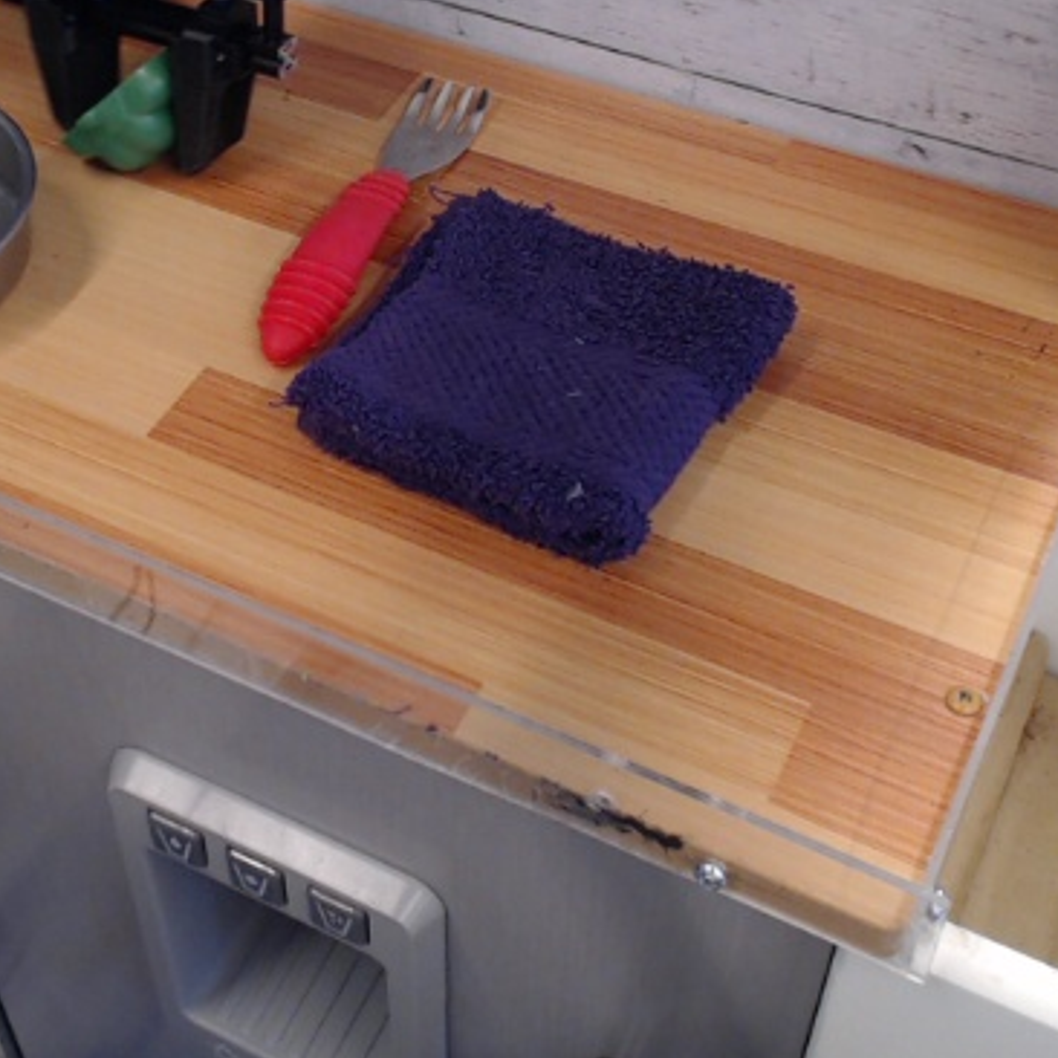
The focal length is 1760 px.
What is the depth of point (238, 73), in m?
0.535
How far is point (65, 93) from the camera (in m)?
0.557
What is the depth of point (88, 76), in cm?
56.4
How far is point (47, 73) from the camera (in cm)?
55.5
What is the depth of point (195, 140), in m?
0.542
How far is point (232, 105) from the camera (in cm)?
55.7
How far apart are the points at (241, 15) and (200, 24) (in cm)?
1.4
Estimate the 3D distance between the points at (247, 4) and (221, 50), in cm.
1.9
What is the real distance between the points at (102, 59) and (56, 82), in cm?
2.0
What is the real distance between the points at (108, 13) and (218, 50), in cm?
4.5
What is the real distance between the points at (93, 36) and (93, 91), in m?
0.018
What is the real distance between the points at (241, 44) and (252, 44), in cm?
0.4
